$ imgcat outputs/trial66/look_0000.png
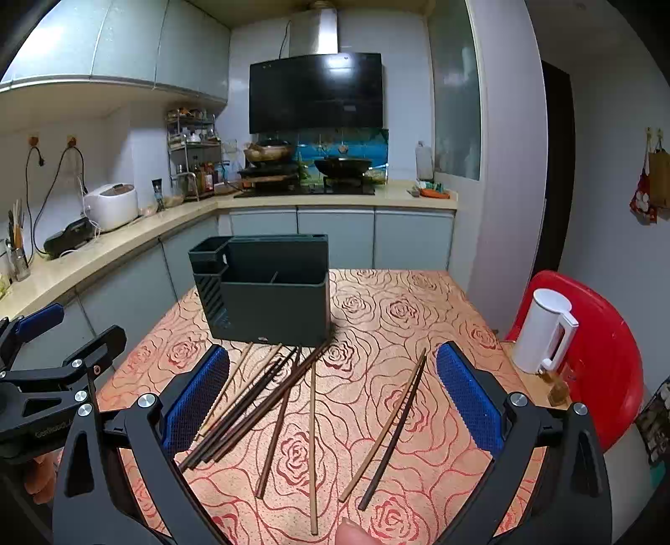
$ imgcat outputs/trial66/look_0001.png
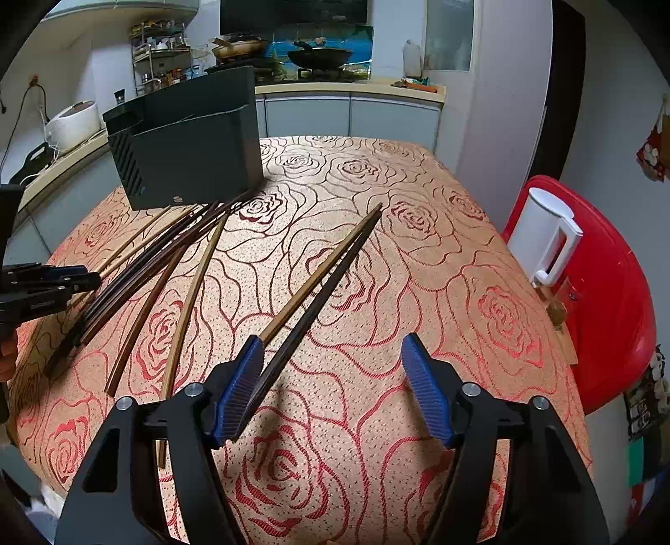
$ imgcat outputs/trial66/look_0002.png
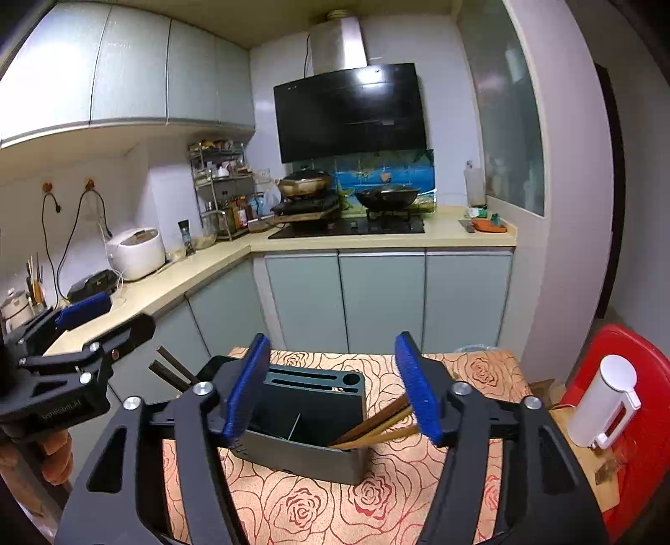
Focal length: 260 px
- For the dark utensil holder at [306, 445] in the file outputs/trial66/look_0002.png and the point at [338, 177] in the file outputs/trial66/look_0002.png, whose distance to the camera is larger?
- Out of the dark utensil holder at [306, 445] in the file outputs/trial66/look_0002.png and the point at [338, 177] in the file outputs/trial66/look_0002.png, the one further from the camera is the point at [338, 177] in the file outputs/trial66/look_0002.png.
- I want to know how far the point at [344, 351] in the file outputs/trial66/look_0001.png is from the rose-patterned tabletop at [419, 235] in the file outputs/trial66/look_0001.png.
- The distance separating the point at [344, 351] in the file outputs/trial66/look_0001.png and the rose-patterned tabletop at [419, 235] in the file outputs/trial66/look_0001.png is roughly 0.150 metres.
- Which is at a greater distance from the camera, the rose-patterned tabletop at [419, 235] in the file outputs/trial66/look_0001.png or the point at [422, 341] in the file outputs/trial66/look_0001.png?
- Looking at the rose-patterned tabletop at [419, 235] in the file outputs/trial66/look_0001.png and the point at [422, 341] in the file outputs/trial66/look_0001.png, the one further back is the rose-patterned tabletop at [419, 235] in the file outputs/trial66/look_0001.png.
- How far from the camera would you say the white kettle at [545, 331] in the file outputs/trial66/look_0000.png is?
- The camera sees the white kettle at [545, 331] in the file outputs/trial66/look_0000.png at a depth of 0.511 metres.
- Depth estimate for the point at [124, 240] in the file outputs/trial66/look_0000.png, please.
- From the lens, the point at [124, 240] in the file outputs/trial66/look_0000.png is about 0.680 metres away.
